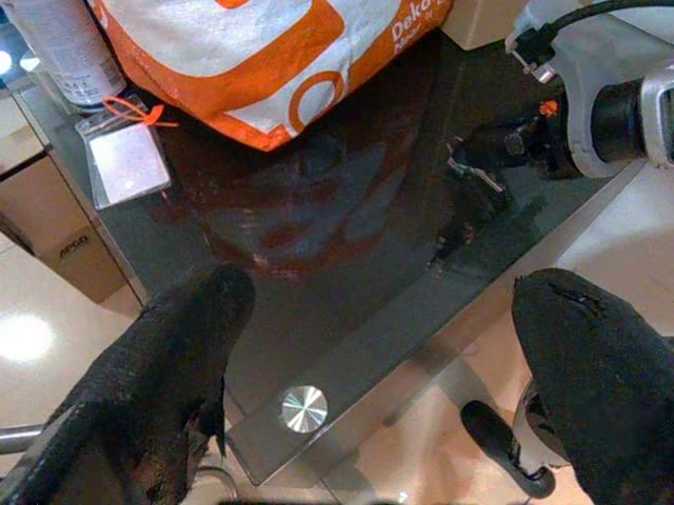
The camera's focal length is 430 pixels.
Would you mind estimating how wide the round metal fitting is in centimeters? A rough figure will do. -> about 3 centimeters
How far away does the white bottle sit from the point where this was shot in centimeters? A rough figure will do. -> about 33 centimeters
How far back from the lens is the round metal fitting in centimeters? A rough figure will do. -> about 27 centimeters
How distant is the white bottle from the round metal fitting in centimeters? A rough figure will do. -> about 33 centimeters
